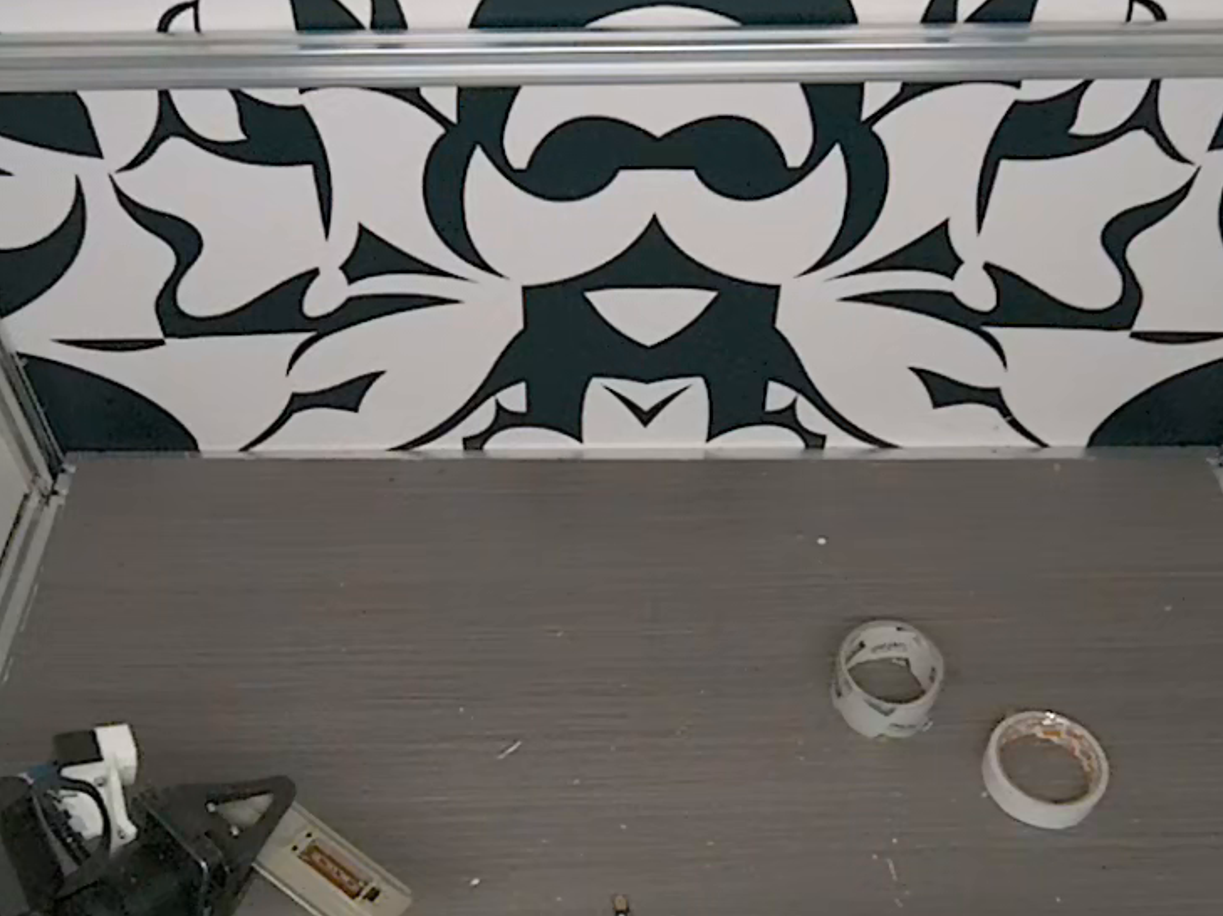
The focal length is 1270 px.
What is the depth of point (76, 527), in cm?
120.9
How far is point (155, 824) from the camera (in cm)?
72.2
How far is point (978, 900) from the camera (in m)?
0.95
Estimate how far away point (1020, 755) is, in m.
1.02
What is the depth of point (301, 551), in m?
1.22
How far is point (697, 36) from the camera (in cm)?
94.5
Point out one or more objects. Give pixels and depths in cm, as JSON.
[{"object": "large clear printed tape roll", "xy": [888, 676], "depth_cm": 107.0}]
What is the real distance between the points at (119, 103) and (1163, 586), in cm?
98.2
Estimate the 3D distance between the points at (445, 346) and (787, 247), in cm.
32.1
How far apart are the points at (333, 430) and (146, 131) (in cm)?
33.2
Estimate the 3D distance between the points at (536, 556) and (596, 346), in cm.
20.5
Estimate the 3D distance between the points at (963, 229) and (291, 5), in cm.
57.1
